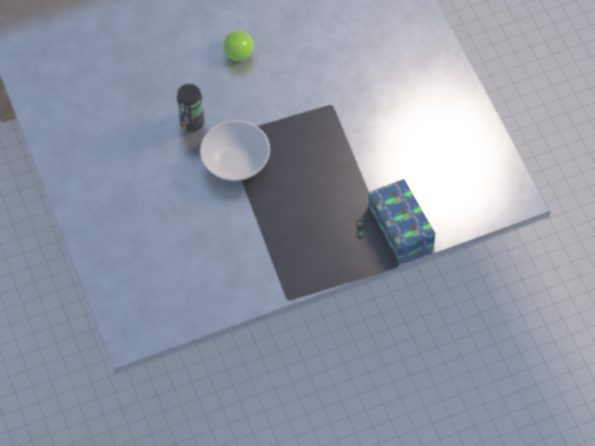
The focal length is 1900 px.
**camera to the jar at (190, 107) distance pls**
About 4.80 meters from the camera.

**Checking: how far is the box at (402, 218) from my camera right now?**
I'd say 4.68 meters.

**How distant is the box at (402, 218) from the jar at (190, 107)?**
Around 0.61 meters, point to point.

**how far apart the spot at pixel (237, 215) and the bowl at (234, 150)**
Approximately 0.19 meters.

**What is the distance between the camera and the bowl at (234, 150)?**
I'd say 4.86 meters.

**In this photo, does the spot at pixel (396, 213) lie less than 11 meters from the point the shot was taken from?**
Yes.

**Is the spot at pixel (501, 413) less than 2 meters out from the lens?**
No.

